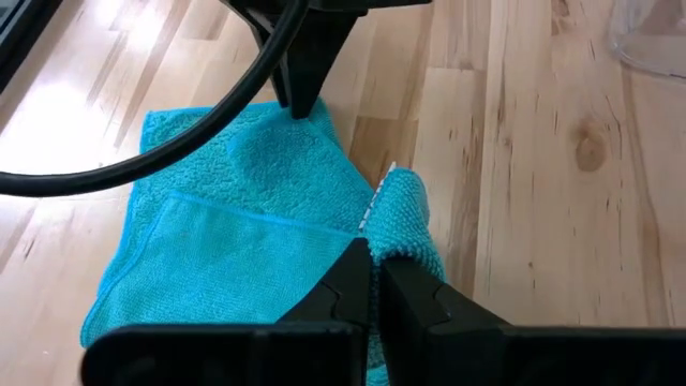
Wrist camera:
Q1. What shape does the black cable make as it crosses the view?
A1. It makes a smooth, curved arc.

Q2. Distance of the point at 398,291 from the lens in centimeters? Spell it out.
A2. Seven centimetres.

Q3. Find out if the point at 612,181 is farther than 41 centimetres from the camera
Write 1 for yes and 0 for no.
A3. 0

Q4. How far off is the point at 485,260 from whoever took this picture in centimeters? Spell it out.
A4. Twenty centimetres.

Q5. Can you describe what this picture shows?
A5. A black gripper is pinching part of a bright turquoise cloth on a light wooden surface, with another black gripper-like part and a black cable above it.

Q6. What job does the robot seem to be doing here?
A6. folding or handling a cloth

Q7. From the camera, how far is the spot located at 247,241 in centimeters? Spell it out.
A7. Twenty-three centimetres.

